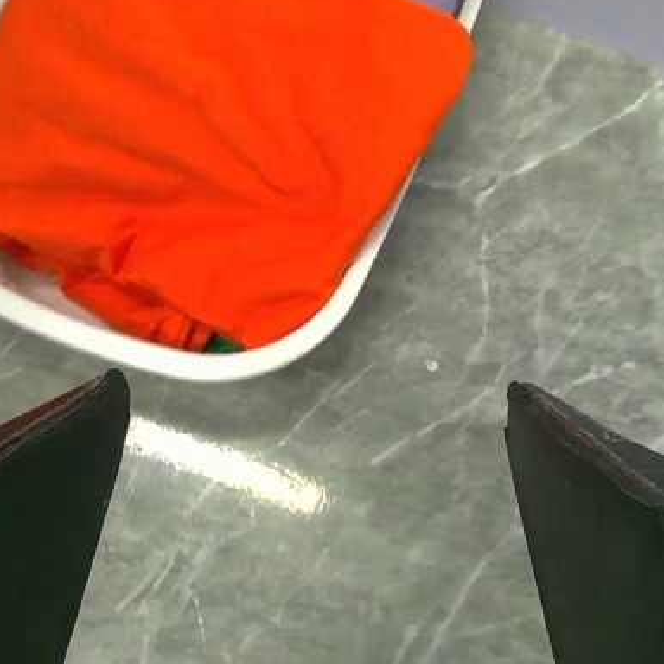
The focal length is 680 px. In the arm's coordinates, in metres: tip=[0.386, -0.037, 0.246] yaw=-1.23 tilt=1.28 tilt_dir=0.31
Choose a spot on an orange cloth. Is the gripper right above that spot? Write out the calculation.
Orange cloth: at (199, 118)
Spot straight below the gripper: (290, 511)
Error right in the image ≈ -0.053 m
Error up in the image ≈ 0.173 m
Image right, in the arm's axes = (cos(yaw), sin(yaw)) = (cos(-1.23), sin(-1.23)) = (0.334, -0.942)
Image up, in the arm's axes = (-sin(yaw), cos(yaw)) = (0.942, 0.334)
Move = error right × image right + error up × image up = -0.053 × (0.334, -0.942) + 0.173 × (0.942, 0.334) = (0.145, 0.108) m
Goal = tip + move = (0.386, -0.037) + (0.145, 0.108) = (0.531, 0.071) m
Distance to move = √(0.145² + 0.108²) = 0.181 m
Lined up (within 0.02 m)? 0.181 ≥ 0.02, so no
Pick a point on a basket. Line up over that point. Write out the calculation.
Basket: at (54, 317)
Spot straight below the gripper: (290, 511)
Error right in the image ≈ -0.109 m
Error up in the image ≈ 0.070 m
Image right, in the arm's axes = (cos(yaw), sin(yaw)) = (cos(-1.23), sin(-1.23)) = (0.334, -0.942)
Image up, in the arm's axes = (-sin(yaw), cos(yaw)) = (0.942, 0.334)
Move = error right × image right + error up × image up = -0.109 × (0.334, -0.942) + 0.070 × (0.942, 0.334) = (0.030, 0.126) m
Goal = tip + move = (0.386, -0.037) + (0.030, 0.126) = (0.416, 0.089) m
Distance to move = √(0.030² + 0.126²) = 0.130 m
Lined up before moving (within 0.02 m)? 0.130 ≥ 0.02, so no
